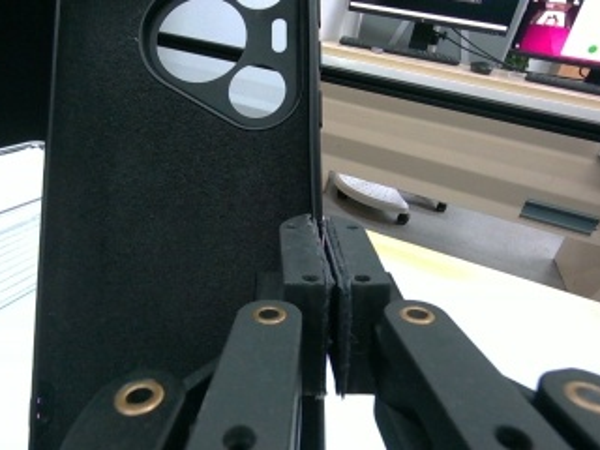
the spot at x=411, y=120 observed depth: 54.2 in
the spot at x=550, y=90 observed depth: 48.9 in
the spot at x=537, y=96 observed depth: 46.0 in
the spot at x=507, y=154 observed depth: 52.0 in
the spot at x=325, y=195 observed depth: 83.3 in
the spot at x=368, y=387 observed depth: 3.2 in
